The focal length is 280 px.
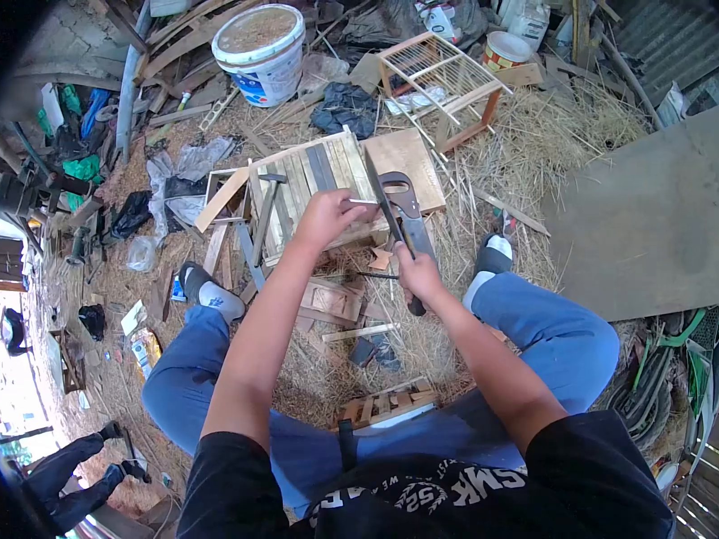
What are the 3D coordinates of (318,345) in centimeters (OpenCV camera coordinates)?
(-12.8, 22.9, 81.5)

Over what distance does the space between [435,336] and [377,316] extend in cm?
18.5

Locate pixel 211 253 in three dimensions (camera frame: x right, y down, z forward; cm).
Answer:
(-52.0, -5.6, 87.0)

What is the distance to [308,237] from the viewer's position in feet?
1.430

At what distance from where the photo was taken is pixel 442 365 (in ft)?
2.538

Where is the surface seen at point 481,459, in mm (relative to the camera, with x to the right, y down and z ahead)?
(190, 309, 335)

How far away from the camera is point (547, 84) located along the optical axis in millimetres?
734

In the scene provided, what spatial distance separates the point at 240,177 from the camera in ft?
2.640

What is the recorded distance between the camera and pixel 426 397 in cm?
56.7

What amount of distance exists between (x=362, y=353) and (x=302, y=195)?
1.519 ft

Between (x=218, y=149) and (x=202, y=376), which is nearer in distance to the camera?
(x=202, y=376)

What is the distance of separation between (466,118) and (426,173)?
0.912ft

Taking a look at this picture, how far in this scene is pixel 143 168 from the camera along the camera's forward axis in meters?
0.872

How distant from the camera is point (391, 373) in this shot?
2.584 feet

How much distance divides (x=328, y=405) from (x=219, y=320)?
41.8 cm

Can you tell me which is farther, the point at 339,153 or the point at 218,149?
the point at 218,149

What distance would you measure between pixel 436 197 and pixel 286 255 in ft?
1.681

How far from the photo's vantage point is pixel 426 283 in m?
0.473

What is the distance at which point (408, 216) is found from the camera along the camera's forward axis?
75.6 cm

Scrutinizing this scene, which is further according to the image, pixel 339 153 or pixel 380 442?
pixel 339 153

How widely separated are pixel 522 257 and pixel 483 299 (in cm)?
25.2

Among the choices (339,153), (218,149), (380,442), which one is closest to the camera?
(380,442)

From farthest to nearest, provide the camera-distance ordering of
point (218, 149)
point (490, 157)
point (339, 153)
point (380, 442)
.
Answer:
point (218, 149) > point (490, 157) > point (339, 153) > point (380, 442)
